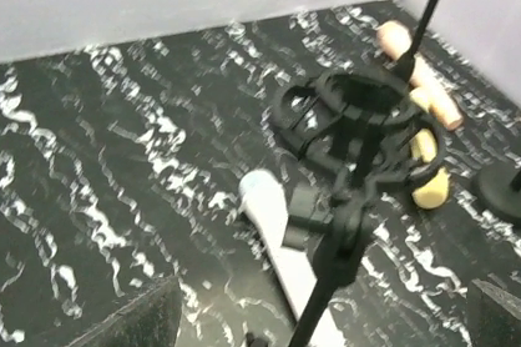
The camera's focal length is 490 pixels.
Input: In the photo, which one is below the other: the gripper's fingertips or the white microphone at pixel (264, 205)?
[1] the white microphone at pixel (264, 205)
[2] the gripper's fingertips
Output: 2
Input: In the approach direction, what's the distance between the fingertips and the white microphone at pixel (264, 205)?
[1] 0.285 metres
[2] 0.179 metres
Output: 1
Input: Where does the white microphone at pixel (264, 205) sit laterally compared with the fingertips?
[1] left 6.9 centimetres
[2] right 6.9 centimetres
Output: 1
